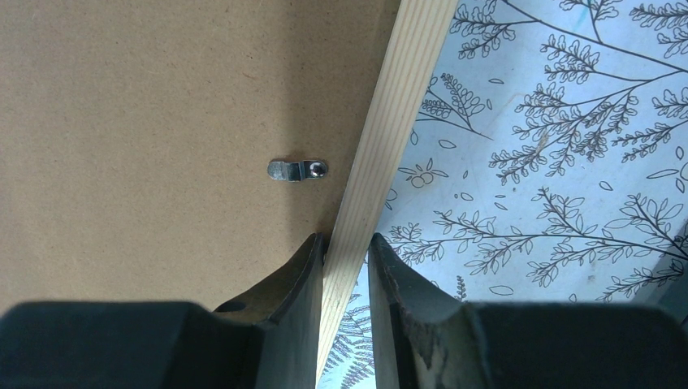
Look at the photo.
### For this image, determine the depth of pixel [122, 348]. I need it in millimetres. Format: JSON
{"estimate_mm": 31}

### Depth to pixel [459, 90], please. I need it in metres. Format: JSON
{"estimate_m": 0.124}

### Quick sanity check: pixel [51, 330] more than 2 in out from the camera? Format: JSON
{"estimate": false}

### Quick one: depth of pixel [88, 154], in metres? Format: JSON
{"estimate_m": 0.151}

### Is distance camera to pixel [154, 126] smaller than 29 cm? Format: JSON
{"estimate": true}

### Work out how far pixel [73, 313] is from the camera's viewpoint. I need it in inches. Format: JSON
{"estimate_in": 1.3}

